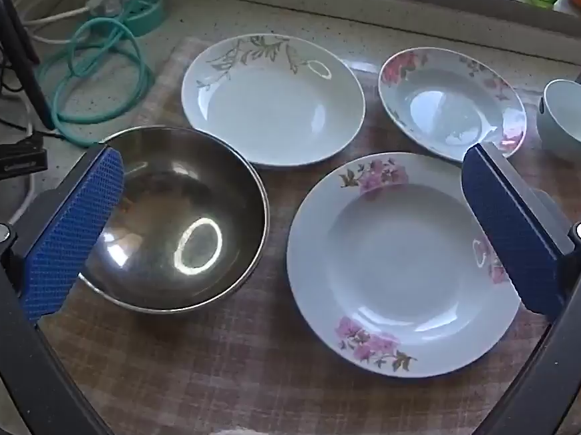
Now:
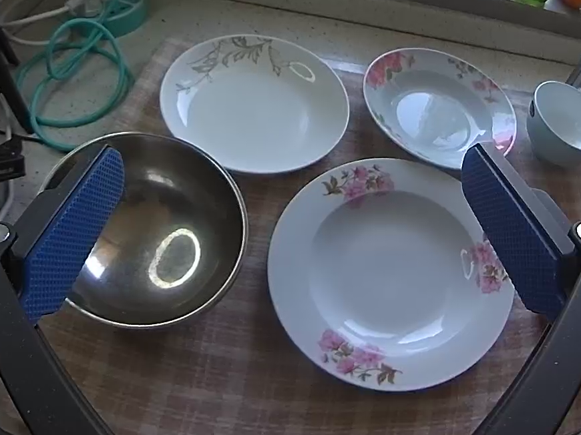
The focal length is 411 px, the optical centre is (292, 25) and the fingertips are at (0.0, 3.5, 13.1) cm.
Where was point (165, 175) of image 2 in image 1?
[188, 167]
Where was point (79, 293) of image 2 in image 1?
[101, 281]
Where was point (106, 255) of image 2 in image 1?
[128, 245]
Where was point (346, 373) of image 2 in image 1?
[362, 360]
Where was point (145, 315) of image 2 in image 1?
[166, 301]
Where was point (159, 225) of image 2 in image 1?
[181, 216]
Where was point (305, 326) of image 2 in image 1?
[322, 314]
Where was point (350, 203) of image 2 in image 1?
[366, 196]
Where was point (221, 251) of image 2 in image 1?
[241, 240]
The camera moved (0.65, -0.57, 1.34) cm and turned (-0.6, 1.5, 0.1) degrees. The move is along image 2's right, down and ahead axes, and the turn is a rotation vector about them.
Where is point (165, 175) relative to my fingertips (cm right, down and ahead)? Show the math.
Same point in image 1: (188, 167)
Lens distortion: too large to triangulate
Estimated depth ≈ 27.9 cm
Right of the camera ≈ -9.4 cm
Down from the camera ≈ 11.1 cm
Offset = (right, down, depth) - fingertips = (-9.4, 11.1, 27.9) - (0.0, 3.5, 13.1) = (-9.4, 7.6, 14.8) cm
Between the fingers? no
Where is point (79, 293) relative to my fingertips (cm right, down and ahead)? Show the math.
Same point in image 1: (101, 281)
Lens distortion: too large to triangulate
Estimated depth ≈ 19.3 cm
Right of the camera ≈ -13.5 cm
Down from the camera ≈ 17.0 cm
Offset = (right, down, depth) - fingertips = (-13.5, 17.0, 19.3) - (0.0, 3.5, 13.1) = (-13.5, 13.5, 6.2) cm
Between the fingers? no
